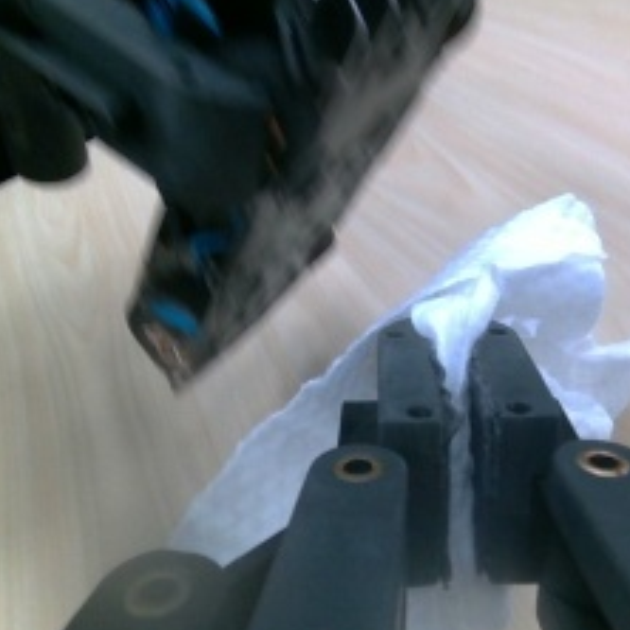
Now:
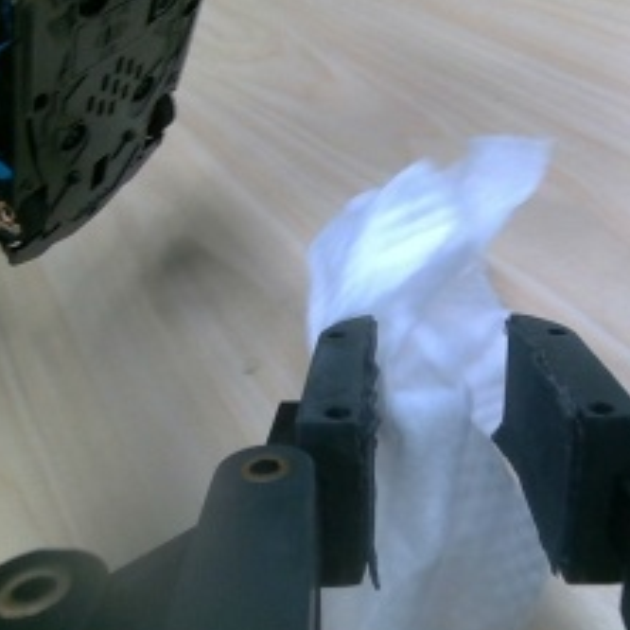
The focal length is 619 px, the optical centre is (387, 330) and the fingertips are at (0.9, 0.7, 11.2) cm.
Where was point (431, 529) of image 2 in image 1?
out of view
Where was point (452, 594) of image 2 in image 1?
out of view
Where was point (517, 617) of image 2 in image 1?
out of view
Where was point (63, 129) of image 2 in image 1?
[245, 282]
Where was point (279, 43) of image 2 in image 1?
[415, 148]
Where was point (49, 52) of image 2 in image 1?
[258, 237]
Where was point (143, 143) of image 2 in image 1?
[299, 271]
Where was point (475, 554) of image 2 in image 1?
out of view
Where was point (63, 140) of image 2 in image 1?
[242, 290]
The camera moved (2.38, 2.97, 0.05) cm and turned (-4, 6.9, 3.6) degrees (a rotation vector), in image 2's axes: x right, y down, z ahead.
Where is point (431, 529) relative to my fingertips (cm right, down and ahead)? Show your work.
Match in image 1: out of view, so can't triangulate
Depth by eye ≈ 10.5 cm
Right of the camera = (x − centre x) × depth ÷ focal length = (431 − 387) × 10.5 ÷ 619 = 0.7 cm
Down from the camera = (y − centre y) × depth ÷ focal length = (529 − 330) × 10.5 ÷ 619 = 3.4 cm
Offset = (right, down, depth) − fingertips = (0.7, 3.4, 10.5) − (0.9, 0.7, 11.2) = (-0.2, 2.7, -0.7) cm
Between the fingers? no
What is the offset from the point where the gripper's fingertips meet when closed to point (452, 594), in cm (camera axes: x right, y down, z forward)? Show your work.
Match in image 1: out of view, so can't triangulate
Depth by eye ≈ 10.0 cm
Right of the camera = (x − centre x) × depth ÷ focal length = (452 − 387) × 10.0 ÷ 619 = 1.1 cm
Down from the camera = (y − centre y) × depth ÷ focal length = (594 − 330) × 10.0 ÷ 619 = 4.3 cm
Offset = (right, down, depth) − fingertips = (1.1, 4.3, 10.0) − (0.9, 0.7, 11.2) = (0.2, 3.6, -1.2) cm
Between the fingers? no
